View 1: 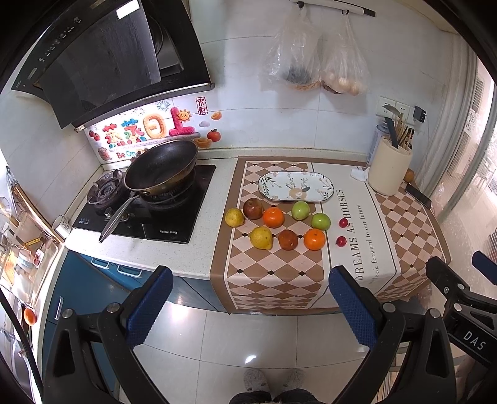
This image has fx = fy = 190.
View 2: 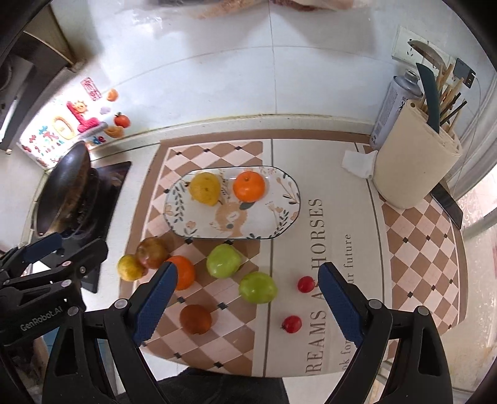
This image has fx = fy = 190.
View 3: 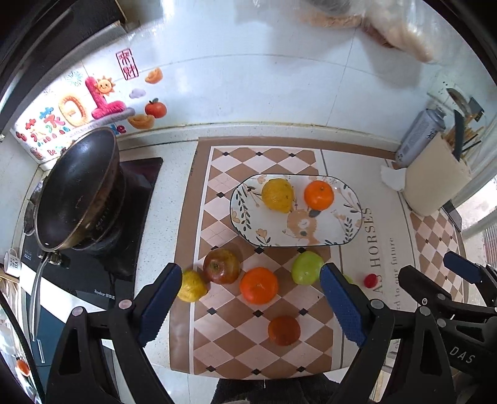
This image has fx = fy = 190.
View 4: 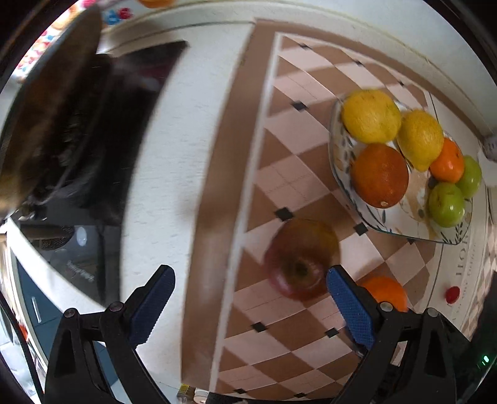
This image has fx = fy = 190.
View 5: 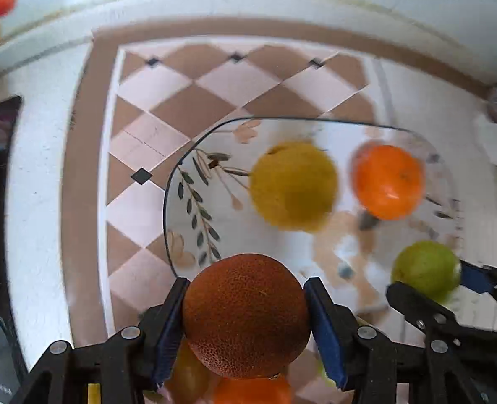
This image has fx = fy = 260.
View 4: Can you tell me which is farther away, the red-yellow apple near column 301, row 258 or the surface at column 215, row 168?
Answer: the surface at column 215, row 168
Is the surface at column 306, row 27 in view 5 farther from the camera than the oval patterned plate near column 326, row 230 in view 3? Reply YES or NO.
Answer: NO
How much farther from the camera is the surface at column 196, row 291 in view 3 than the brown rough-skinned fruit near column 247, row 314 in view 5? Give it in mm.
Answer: 195 millimeters
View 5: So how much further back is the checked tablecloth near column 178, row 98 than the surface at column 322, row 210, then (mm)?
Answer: 61 millimeters
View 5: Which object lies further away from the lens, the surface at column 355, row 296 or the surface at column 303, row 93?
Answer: the surface at column 303, row 93
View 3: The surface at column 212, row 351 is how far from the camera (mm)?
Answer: 272 millimeters
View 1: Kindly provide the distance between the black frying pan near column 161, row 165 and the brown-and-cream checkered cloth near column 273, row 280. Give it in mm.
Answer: 625 millimeters
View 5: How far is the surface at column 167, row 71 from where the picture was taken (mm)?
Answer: 216 millimeters
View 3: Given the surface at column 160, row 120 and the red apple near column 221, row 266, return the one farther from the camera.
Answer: the surface at column 160, row 120
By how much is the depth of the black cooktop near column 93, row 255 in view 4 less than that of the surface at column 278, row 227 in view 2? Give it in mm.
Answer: 161 millimeters
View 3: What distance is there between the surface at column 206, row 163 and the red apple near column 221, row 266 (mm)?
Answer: 263 millimeters
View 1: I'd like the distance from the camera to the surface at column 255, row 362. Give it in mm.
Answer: 874 millimeters
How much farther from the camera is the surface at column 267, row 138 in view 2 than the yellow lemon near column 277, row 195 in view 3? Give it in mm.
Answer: 127 millimeters
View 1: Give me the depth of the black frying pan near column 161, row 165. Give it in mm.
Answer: 724 millimeters
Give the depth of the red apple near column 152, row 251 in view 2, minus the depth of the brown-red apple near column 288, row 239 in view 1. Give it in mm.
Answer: -178 millimeters
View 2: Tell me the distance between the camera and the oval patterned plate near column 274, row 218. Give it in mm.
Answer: 363 millimeters
